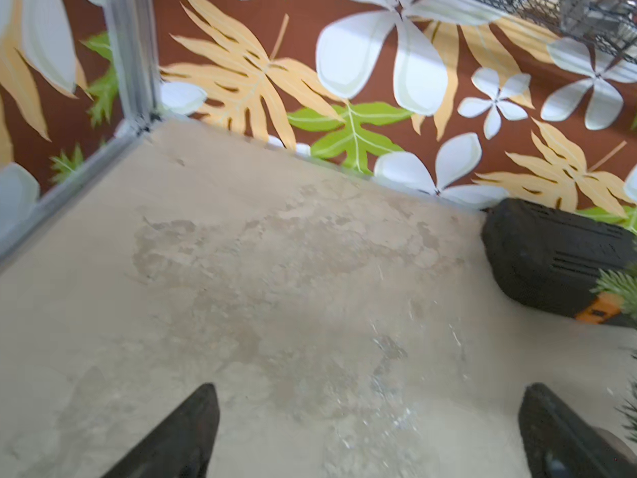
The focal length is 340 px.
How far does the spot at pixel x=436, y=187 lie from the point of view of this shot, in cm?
Approx. 55.1 centimeters.
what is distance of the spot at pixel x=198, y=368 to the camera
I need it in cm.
Approx. 31.5 centimeters.
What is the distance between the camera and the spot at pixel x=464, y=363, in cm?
Approx. 35.4 centimeters.
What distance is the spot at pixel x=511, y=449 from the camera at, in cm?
Approx. 30.8 centimeters.
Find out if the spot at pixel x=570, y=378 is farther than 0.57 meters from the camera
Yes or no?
No.
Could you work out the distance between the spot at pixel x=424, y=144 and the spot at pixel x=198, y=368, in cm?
Approx. 40.1 centimeters.
